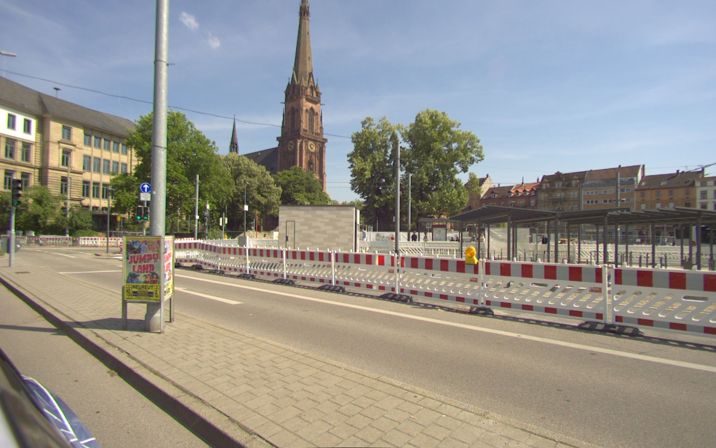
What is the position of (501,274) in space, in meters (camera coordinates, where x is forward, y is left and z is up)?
(7.36, -2.94, -1.00)

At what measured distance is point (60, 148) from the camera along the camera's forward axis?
5994 cm

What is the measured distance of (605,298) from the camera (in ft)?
35.1

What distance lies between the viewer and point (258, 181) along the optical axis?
6990cm

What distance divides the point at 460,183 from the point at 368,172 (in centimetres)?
1535

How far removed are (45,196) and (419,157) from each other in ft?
176

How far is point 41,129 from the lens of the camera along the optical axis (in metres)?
59.0

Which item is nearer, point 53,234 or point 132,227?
point 53,234

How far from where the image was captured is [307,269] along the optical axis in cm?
1777

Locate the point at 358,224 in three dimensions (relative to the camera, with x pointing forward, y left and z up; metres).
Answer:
(19.52, -0.30, -0.11)

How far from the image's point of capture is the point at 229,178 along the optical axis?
66.8 meters

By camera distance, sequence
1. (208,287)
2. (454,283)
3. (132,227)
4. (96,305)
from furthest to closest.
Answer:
(132,227) → (454,283) → (208,287) → (96,305)

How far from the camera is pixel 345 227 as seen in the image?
1763 centimetres

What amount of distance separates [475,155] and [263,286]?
168 feet

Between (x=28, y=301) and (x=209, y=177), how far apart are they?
55.2m

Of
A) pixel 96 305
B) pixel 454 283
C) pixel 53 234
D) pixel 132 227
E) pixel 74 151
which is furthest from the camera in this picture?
pixel 132 227

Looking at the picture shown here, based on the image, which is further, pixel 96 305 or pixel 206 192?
pixel 206 192

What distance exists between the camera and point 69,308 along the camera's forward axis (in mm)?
6552

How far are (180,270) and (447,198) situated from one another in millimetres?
42594

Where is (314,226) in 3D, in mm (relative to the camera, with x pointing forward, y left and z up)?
(17794, 1813, -190)

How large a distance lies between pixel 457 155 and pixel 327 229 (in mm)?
40653

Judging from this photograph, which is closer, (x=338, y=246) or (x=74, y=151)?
(x=338, y=246)

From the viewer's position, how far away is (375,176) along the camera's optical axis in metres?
57.5
